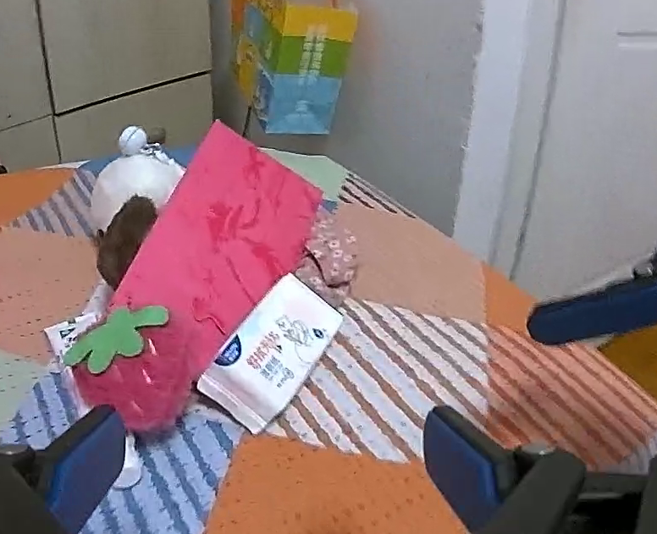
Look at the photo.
[request] closer to camera: the spot at pixel <376, 351> or the spot at pixel <190, 107>?
[reply] The spot at pixel <376, 351>
[request] How far from the camera would you say the spot at pixel <86, 42> is (cm)?
[reply] Around 101.4 cm
[request] How distant is the spot at pixel <173, 133> from the spot at pixel <144, 390> (cm)?
[reply] Around 105.5 cm
[request] What's the z-distance of the spot at pixel <444, 308> from the camera (cm)?
[reply] Around 39.8 cm
[request] Report the depth value at the spot at pixel <168, 198>. Answer in cm.
[reply] Around 37.3 cm
